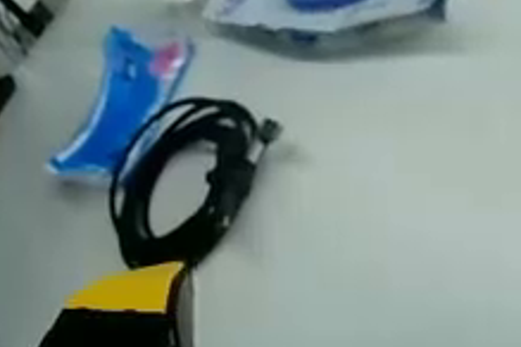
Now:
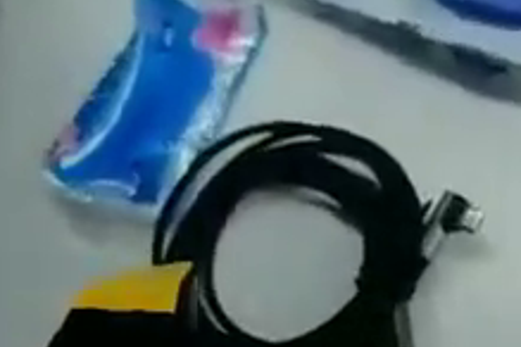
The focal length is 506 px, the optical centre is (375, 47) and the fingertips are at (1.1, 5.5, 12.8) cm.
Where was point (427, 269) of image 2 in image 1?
[257, 172]
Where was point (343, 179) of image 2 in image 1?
[218, 129]
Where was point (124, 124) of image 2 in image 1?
[101, 129]
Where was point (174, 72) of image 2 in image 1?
[136, 93]
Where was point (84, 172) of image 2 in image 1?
[74, 162]
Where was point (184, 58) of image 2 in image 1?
[142, 83]
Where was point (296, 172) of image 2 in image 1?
[196, 132]
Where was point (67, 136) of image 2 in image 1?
[64, 146]
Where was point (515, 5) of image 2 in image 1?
out of view
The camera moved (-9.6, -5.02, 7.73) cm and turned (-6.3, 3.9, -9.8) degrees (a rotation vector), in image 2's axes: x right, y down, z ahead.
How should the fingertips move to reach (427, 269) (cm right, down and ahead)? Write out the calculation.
In image 1: (257, 172)
Lens distortion: large, but it has little effect on this depth
Corrected for the turn = (257, 172) rotated by (6.3, -3.9, 9.8) degrees = (208, 92)
Disparity in x = 208 - 427 = -219 px
Pixels from centre = 208 - 375 = -167 px
Depth = (focal length * move right - pixels from centre * move ahead) / disparity = (506 * (-9.6) - (-167) * 7.73) / (-219) = (-4857.6 - (-1290.91)) / (-219) = -3566.69 / (-219) = 16.3 cm
Right of the camera: about 1.8 cm
Down from the camera: about 7.8 cm
Offset = (right, down, depth) - fingertips = (1.8, 7.8, 16.3) - (1.1, 5.5, 12.8) = (0.7, 2.3, 3.5) cm
Would the fingertips close on that exact spot? no
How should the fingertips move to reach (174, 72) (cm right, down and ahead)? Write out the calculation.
In image 1: (136, 93)
Lens distortion: too large to triangulate
Depth by eye: about 24.9 cm
Right of the camera: about -10.5 cm
Down from the camera: about 1.3 cm
Offset = (right, down, depth) - fingertips = (-10.5, 1.3, 24.9) - (1.1, 5.5, 12.8) = (-11.6, -4.2, 12.1) cm
Would the fingertips close on that exact spot? no
